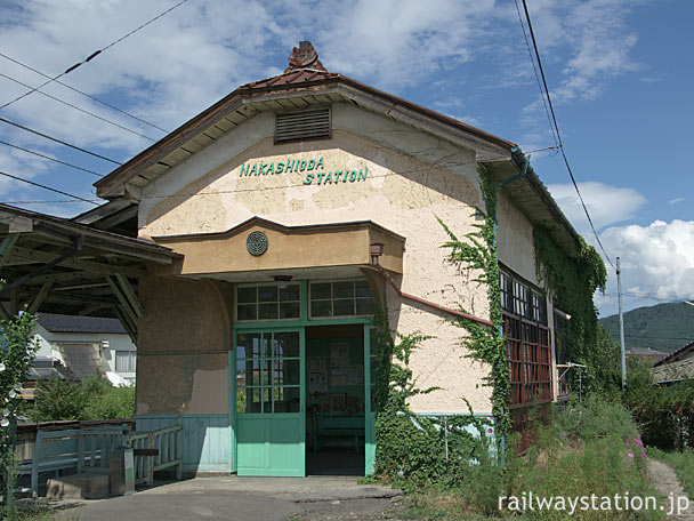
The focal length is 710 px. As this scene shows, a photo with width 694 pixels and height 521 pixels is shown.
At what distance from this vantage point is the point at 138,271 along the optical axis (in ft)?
38.0

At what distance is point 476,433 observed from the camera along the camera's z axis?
1009 centimetres

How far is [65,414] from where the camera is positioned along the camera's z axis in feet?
66.8

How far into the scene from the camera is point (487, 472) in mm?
8156

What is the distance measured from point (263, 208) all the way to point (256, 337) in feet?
7.10

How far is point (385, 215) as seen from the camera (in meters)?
11.0

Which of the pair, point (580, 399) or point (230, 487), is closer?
point (230, 487)

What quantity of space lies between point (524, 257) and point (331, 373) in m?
5.65

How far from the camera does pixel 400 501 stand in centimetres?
955

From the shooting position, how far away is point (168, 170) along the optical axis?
481 inches

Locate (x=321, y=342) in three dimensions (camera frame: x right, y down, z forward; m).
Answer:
(-0.61, 1.94, 16.86)

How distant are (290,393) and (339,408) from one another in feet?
16.4

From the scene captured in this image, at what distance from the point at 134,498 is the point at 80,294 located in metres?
5.23

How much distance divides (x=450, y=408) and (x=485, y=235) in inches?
101

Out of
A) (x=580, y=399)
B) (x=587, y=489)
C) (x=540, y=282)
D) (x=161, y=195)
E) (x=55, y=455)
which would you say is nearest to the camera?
(x=587, y=489)

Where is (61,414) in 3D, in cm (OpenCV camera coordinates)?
(-819, 440, 2031)

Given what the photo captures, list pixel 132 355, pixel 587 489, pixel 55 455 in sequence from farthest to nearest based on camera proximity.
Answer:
pixel 132 355, pixel 55 455, pixel 587 489

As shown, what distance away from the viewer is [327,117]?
38.0 feet

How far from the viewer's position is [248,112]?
38.9ft

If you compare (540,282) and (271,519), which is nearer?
(271,519)

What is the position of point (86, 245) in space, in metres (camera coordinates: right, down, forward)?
(-3.41, -0.20, 9.28)

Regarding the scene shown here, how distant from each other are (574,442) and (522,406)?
1.07 metres

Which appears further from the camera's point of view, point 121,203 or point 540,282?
point 540,282
